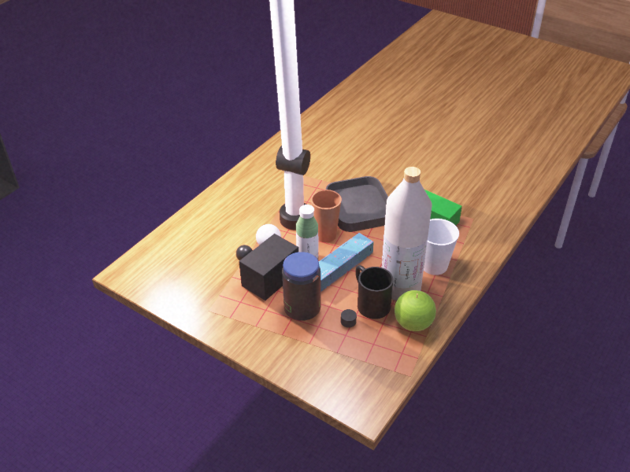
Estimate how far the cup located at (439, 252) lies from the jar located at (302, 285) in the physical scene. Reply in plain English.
0.32 m or so.
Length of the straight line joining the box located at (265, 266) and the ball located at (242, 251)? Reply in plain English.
Best guess: 0.11 m.
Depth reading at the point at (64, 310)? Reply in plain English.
Depth: 2.68 m.
